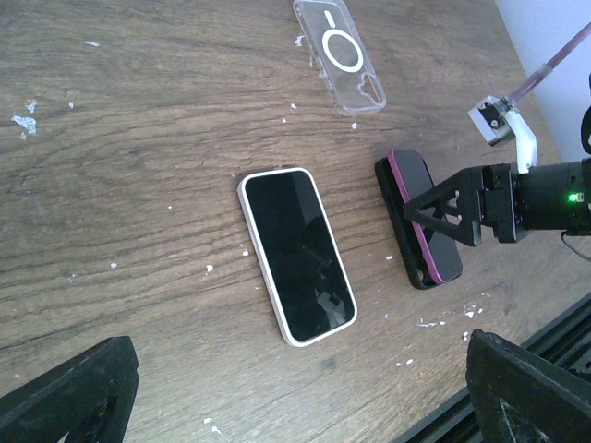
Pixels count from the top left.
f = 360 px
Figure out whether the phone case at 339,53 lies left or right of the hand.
Right.

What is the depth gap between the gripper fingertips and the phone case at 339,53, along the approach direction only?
15.3 in.

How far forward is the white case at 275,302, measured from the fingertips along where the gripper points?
6.7 in.

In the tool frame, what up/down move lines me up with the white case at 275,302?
4.3 in down.

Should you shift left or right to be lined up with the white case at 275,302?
Left.

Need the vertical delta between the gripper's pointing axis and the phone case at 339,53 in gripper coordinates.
3.0 in up.

